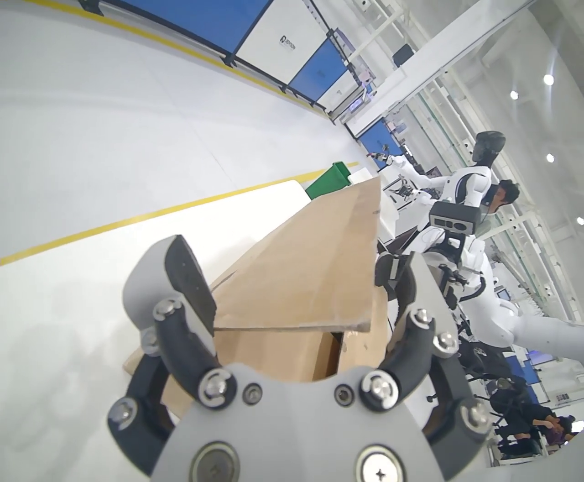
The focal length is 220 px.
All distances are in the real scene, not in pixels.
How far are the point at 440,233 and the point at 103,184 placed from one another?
124.0cm

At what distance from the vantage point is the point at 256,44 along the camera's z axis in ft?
8.031

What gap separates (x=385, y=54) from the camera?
15.744 feet

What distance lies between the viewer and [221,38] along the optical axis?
83.98 inches

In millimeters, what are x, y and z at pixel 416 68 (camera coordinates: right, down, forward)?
(2483, -3636, 4341)

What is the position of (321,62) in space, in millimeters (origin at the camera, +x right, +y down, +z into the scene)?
(377, -2870, 3390)

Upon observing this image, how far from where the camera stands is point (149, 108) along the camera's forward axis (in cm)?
129.3

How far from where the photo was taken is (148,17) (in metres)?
1.604

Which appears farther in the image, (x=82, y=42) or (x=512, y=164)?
(x=512, y=164)

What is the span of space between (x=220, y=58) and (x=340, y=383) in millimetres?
3268

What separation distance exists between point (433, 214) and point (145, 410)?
1.279 ft

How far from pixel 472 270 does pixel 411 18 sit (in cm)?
658.4

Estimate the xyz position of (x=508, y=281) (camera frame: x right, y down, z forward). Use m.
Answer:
(5.008, 0.961, 4.902)

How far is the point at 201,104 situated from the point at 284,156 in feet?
3.214

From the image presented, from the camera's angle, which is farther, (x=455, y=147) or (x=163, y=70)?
(x=455, y=147)

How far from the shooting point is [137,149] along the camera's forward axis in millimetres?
1105

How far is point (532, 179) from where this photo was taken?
4.531 meters

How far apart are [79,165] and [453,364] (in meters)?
1.303

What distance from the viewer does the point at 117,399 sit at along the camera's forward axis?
0.206 meters

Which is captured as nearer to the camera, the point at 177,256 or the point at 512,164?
the point at 177,256

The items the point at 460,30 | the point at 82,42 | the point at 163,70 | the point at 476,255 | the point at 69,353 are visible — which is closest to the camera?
the point at 69,353

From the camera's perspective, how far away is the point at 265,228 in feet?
1.697

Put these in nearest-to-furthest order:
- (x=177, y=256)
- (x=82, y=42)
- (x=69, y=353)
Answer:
(x=177, y=256) → (x=69, y=353) → (x=82, y=42)
